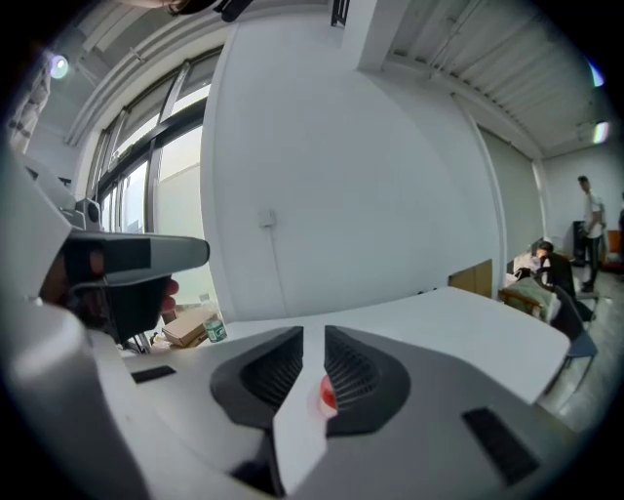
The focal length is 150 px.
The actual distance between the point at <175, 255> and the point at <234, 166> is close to 84 cm.
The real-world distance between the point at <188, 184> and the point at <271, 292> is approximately 118 cm.
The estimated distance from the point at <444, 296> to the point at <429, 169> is 77 cm.
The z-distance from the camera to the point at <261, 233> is 72 cm.
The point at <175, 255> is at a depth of 8 cm.
